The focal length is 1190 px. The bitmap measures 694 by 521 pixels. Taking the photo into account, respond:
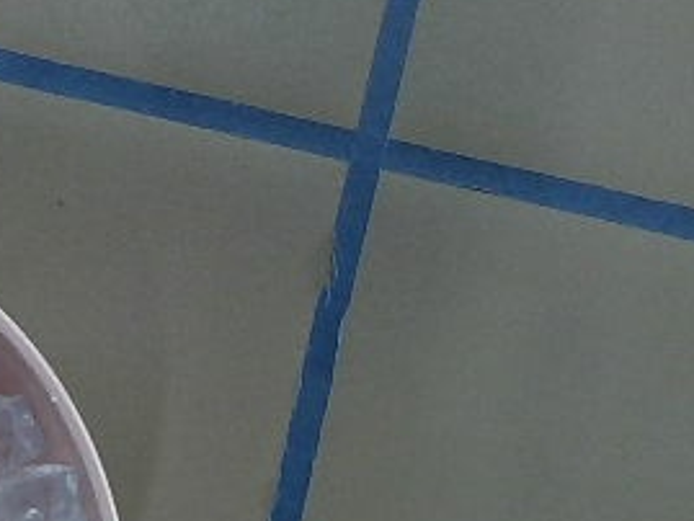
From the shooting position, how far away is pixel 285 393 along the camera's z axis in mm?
370

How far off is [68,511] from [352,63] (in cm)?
16.8

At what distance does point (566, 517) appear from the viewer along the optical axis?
15.03 inches

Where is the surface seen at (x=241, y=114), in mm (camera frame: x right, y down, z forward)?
(-33, -46, 372)

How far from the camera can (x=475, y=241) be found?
15.04 inches

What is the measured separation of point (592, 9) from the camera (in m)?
0.39

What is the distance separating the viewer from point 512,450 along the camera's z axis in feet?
1.25

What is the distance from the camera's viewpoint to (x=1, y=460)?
11.97 inches

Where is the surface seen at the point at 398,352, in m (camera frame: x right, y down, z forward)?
(0.016, 0.028, 0.376)

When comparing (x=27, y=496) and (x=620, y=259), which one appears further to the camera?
(x=620, y=259)

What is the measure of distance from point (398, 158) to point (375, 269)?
3.6 cm

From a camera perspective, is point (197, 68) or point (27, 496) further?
point (197, 68)

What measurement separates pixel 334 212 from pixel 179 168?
1.98 inches

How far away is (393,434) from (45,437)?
0.12 m

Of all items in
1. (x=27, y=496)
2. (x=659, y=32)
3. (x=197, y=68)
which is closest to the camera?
(x=27, y=496)

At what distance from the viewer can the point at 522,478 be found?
380 mm

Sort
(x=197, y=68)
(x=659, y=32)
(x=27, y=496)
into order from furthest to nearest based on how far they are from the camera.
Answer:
(x=659, y=32), (x=197, y=68), (x=27, y=496)

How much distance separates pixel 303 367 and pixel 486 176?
0.272 feet

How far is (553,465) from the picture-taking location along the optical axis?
0.38 metres

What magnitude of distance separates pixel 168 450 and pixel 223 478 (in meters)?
0.02

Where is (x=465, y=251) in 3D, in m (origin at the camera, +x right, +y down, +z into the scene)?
(0.036, -0.003, 0.381)

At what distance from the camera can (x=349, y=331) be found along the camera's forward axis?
1.227 feet

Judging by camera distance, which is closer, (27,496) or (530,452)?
(27,496)
